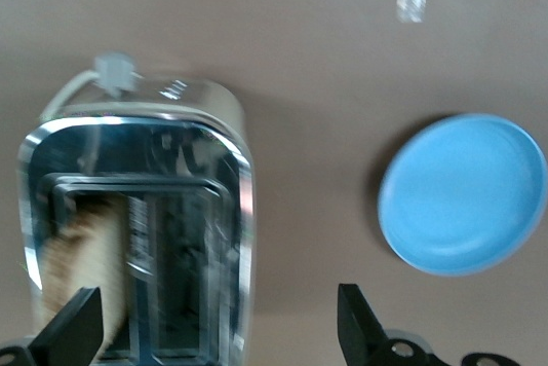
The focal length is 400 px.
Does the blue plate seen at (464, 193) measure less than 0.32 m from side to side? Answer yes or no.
Yes
